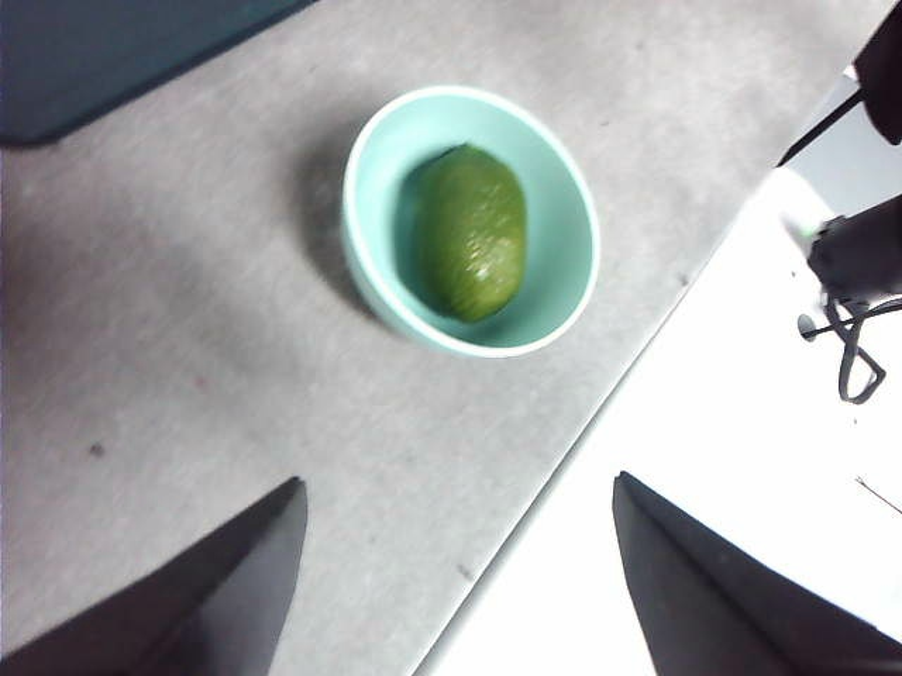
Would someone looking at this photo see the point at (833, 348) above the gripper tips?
Yes.

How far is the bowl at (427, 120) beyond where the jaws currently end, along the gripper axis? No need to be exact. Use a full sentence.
The along-axis distance from the fingertips to the bowl works out to 206 millimeters.

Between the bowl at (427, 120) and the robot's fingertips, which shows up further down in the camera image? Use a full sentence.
In the camera image, the robot's fingertips appear further down.

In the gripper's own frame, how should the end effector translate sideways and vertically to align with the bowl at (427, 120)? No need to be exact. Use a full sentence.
To center the bowl at (427, 120) on the tool axis, the gripper moves 17 millimeters to the left and 62 millimeters up.

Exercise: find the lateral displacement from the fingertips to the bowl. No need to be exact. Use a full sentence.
The side offset from the fingertips to the bowl works out to 17 millimeters to the left.

